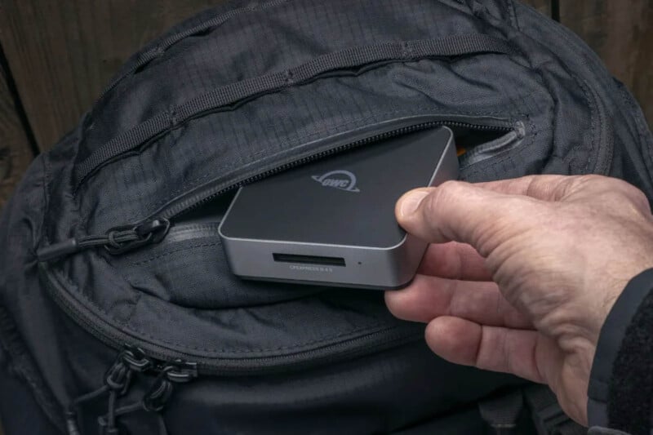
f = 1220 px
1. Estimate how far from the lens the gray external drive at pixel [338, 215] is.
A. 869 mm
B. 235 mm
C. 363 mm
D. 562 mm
D
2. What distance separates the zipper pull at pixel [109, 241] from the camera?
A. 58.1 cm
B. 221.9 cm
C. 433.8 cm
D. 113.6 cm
A
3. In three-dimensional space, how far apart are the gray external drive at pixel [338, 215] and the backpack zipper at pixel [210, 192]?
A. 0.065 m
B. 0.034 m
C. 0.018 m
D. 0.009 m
A
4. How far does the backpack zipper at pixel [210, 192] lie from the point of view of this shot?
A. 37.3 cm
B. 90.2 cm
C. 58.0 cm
C
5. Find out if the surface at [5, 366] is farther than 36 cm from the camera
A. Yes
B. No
A
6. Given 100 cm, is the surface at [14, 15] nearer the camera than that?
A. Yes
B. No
A
